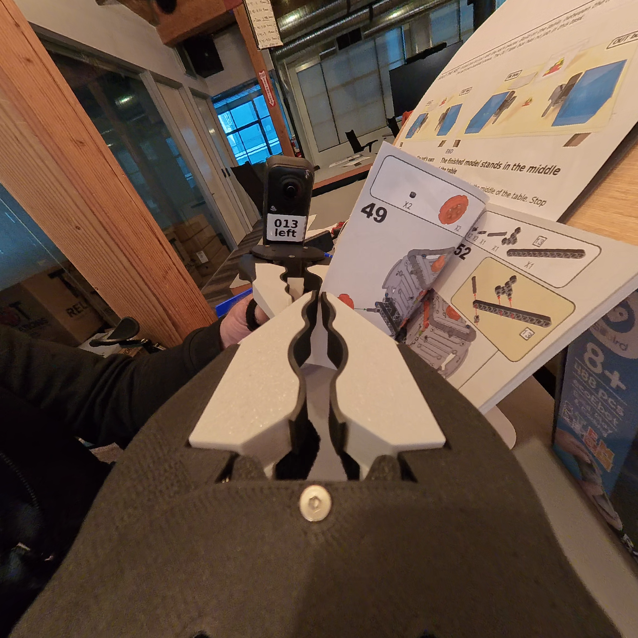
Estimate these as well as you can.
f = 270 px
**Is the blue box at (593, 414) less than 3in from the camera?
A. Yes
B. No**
B. No

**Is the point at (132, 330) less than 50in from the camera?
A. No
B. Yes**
B. Yes

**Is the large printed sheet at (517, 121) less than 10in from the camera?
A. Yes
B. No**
A. Yes

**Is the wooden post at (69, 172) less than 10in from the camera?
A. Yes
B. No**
B. No

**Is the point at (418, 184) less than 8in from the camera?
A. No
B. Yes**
B. Yes

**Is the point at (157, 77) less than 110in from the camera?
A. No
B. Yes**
A. No

